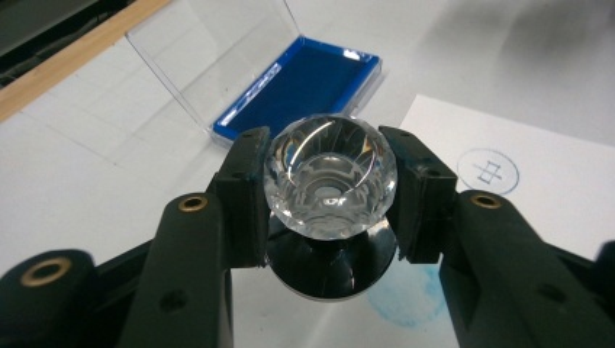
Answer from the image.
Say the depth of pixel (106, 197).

0.238 m.

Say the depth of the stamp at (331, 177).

0.095 m.

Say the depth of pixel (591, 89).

0.246 m.

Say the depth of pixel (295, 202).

0.092 m.

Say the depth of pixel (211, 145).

0.258 m.

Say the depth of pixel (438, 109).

0.252 m.

